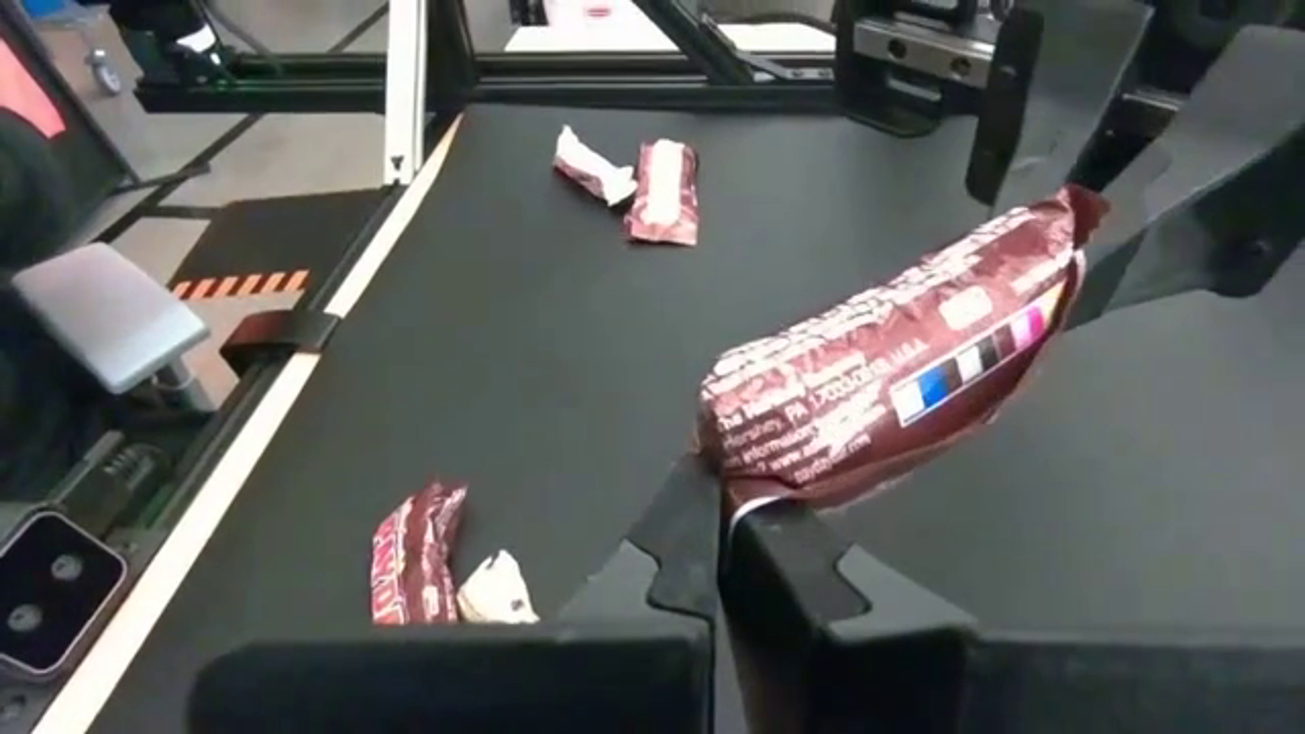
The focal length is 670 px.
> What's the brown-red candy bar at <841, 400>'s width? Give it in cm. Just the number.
2.7
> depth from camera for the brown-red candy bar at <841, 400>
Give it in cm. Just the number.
9.6
